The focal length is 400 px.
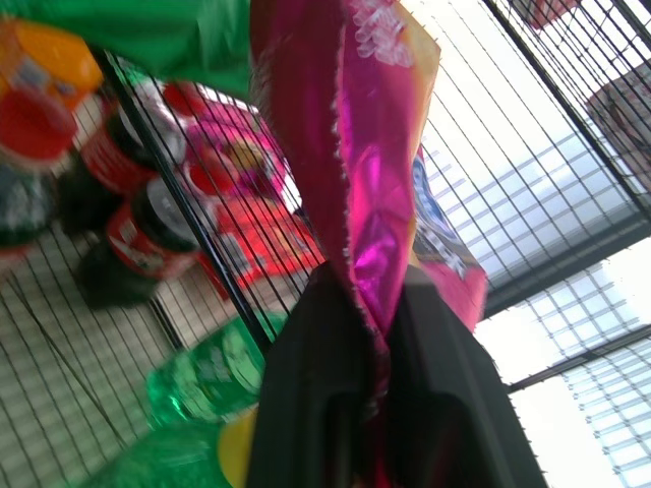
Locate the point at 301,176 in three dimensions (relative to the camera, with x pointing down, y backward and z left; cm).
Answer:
(-1.2, -7.1, 0.3)

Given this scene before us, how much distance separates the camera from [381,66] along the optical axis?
77mm

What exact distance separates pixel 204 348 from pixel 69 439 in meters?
0.104

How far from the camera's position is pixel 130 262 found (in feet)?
0.929

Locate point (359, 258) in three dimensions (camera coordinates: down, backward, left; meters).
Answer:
(0.002, -0.064, -0.006)

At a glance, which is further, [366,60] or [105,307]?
[105,307]

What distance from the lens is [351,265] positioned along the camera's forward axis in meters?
0.063

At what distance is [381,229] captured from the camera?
67 millimetres

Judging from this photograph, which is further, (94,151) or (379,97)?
(94,151)

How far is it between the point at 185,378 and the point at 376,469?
0.250m

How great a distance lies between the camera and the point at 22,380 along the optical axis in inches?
10.16

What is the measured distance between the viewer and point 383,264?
65 millimetres

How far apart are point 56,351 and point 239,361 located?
0.140 meters

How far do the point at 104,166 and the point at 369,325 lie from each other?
11.33 inches

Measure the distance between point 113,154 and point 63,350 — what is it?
5.81 inches

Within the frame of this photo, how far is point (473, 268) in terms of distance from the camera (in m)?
0.163

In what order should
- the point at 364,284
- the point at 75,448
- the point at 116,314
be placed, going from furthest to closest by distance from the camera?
the point at 116,314 → the point at 75,448 → the point at 364,284

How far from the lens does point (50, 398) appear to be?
0.264m

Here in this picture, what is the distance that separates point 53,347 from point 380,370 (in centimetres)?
30.4

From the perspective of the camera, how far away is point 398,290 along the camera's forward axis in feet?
0.215

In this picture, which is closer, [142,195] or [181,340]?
[142,195]

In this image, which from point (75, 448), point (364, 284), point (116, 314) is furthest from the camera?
point (116, 314)

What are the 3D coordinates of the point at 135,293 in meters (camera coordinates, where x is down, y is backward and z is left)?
(0.038, -0.302, 0.141)
